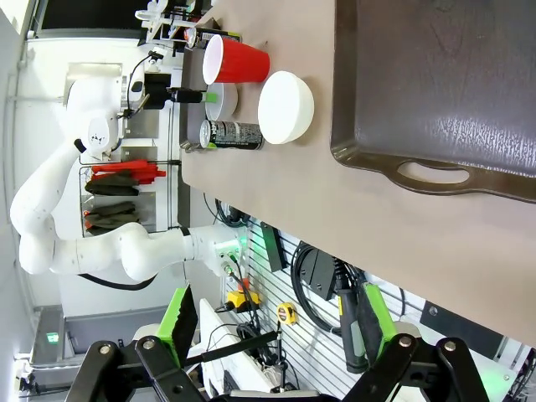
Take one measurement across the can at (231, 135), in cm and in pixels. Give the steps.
Real size ≈ 4.6 cm
Opposite edges: (230, 147), (233, 122)
Size in the image = √((233 - 230)² + (147 - 122)²) = 25 px
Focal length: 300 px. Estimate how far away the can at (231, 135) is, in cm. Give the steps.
Depth = focal length · real size / size in the image = 300 · 4.6 / 25 = 55.2 cm
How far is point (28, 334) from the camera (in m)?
3.015
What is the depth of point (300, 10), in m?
0.447
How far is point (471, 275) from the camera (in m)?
0.255
